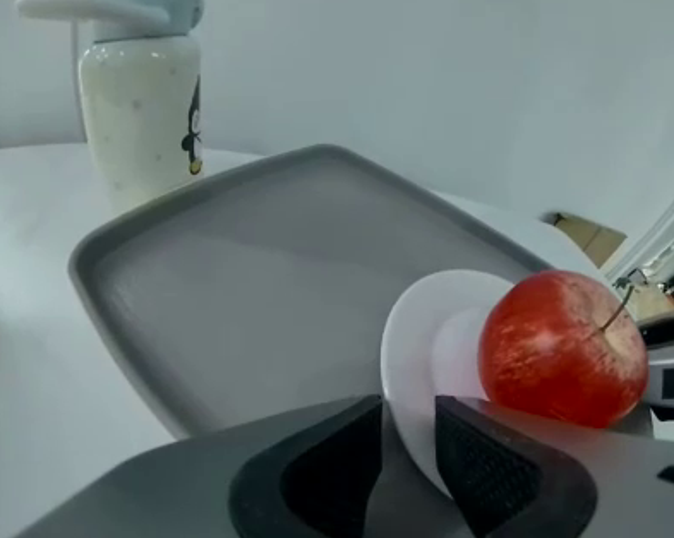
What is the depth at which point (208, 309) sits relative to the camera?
138 millimetres

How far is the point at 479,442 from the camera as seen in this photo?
61 mm

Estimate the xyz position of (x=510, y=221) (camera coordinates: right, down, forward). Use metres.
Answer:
(0.253, -0.073, 0.323)

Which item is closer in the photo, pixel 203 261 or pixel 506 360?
pixel 506 360

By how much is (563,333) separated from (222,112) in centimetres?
47.9

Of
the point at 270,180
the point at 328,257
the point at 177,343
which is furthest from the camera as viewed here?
the point at 270,180

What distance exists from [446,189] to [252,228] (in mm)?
432

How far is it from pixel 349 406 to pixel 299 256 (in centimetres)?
10.8

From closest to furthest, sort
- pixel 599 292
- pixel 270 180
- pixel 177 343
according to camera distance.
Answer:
pixel 599 292, pixel 177 343, pixel 270 180

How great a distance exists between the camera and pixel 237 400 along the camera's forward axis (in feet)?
0.37

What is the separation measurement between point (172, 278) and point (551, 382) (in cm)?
20.3

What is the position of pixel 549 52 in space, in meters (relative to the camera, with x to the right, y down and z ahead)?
(0.340, -0.395, 0.272)

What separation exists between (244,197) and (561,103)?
23.16 inches

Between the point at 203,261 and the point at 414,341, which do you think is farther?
the point at 203,261

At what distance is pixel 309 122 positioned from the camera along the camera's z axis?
390 millimetres

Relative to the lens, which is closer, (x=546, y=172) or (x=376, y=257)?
(x=376, y=257)

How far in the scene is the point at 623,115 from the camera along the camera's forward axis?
320mm

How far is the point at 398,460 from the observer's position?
4.18 inches

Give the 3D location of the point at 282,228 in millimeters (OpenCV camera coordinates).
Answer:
(-40, -29, 188)

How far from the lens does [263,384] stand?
0.12m

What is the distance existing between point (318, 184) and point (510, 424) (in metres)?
0.23

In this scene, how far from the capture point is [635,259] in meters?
0.73

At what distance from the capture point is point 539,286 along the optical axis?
9.7 cm
